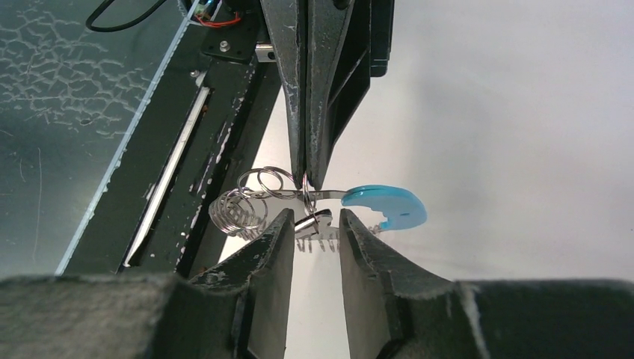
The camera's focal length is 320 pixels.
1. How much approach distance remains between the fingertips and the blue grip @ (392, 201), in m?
around 0.021 m
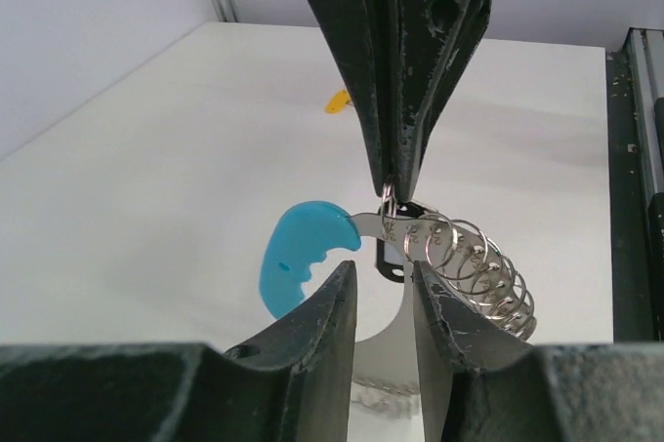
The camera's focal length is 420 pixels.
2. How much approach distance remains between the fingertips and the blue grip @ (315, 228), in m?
around 0.027 m
